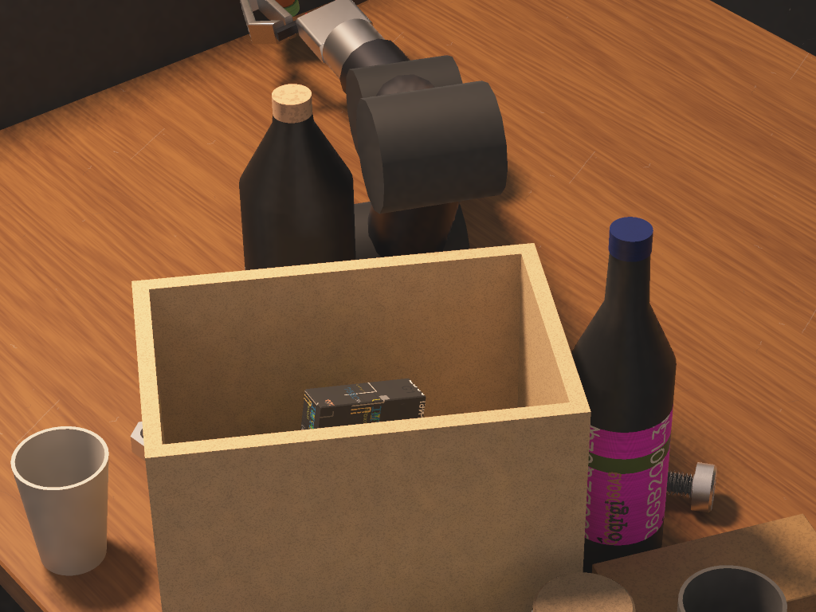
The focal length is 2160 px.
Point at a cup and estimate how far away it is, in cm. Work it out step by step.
Pixel: (67, 509)
Edges: (60, 426), (60, 574)
Size in the image = 574 - 426 = 148 px
Physical size ≈ 11.3 cm
Distance from the camera = focal length * physical size / size in the image = 2160 * 11.3 / 148 = 164.9 cm
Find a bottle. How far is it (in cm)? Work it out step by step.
Pixel: (626, 404)
Edges: (585, 396), (673, 391)
Size in the image = sqrt((673 - 585)^2 + (396 - 391)^2) = 88 px
Physical size ≈ 6.4 cm
Distance from the camera = focal length * physical size / size in the image = 2160 * 6.4 / 88 = 157.1 cm
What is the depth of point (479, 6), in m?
2.357
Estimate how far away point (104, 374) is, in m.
1.852
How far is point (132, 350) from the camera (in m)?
1.878
